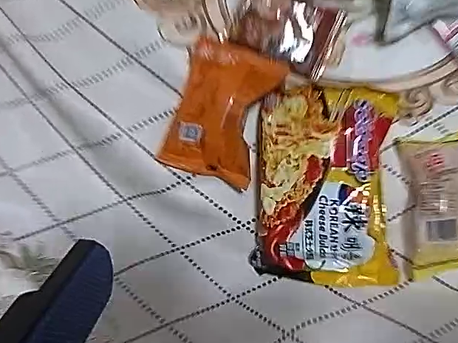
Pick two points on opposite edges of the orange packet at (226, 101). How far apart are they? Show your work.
Physical size ≈ 10.0 cm
Edges: (200, 175), (246, 47)
Apparent size = √((246 − 200)² + (175 − 47)²) = 136 px
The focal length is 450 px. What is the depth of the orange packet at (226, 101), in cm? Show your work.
Distance = focal length × physical size / apparent size = 450 × 10.0 / 136 = 33.1 cm
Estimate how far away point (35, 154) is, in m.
0.311
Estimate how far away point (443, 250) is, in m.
0.322
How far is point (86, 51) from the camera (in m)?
0.329
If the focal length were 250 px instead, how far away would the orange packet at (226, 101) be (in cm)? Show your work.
Distance = focal length × physical size / apparent size = 250 × 10.0 / 136 = 18.4 cm
